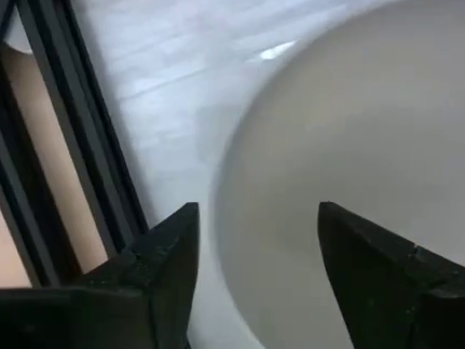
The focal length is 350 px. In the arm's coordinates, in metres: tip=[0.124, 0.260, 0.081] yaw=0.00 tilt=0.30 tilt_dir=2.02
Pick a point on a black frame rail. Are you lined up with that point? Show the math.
Black frame rail: at (84, 145)
Spot straight below the gripper: (267, 179)
Offset right in the image ≈ -0.100 m
Offset up in the image ≈ 0.020 m
Image right, in the arm's axes = (cos(yaw), sin(yaw)) = (cos(0.00), sin(0.00)) = (1.000, 0.000)
Image up, in the arm's axes = (-sin(yaw), cos(yaw)) = (0.000, 1.000)
Move = offset right × image right + offset up × image up = -0.100 × (1.000, 0.000) + 0.020 × (0.000, 1.000) = (-0.100, 0.020) m
Goal = tip + move = (0.124, 0.260) + (-0.100, 0.020) = (0.024, 0.280) m
Length of the move = √((-0.100)² + 0.020²) = 0.102 m
Lined up (within 0.02 m)? 0.102 ≥ 0.02, so no
